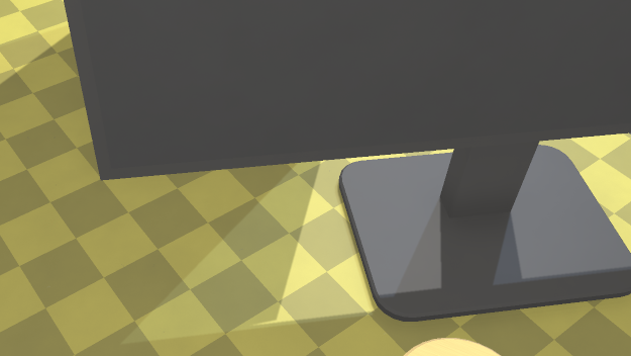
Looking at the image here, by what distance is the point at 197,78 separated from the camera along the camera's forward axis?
1.442ft

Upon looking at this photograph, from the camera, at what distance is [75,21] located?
394 mm

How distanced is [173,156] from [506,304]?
277mm

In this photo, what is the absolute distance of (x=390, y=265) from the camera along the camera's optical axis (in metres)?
0.570

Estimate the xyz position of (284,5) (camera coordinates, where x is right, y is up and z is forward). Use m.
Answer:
(-0.018, 0.101, 0.415)

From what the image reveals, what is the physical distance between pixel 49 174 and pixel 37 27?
0.238m

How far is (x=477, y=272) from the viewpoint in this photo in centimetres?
57.2

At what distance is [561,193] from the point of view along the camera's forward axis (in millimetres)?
641

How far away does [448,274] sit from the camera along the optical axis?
0.568 meters

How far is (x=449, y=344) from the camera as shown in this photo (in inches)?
15.30

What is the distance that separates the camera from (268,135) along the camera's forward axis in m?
0.486

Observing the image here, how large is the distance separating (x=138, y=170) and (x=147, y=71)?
0.086 metres

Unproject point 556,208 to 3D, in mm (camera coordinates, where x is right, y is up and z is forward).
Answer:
(207, -27, 627)

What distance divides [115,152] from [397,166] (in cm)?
27.6

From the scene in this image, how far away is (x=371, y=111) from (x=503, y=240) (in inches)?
7.32

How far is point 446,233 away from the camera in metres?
0.598

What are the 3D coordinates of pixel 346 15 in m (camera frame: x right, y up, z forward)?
(0.019, 0.098, 0.429)

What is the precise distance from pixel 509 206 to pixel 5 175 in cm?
44.3
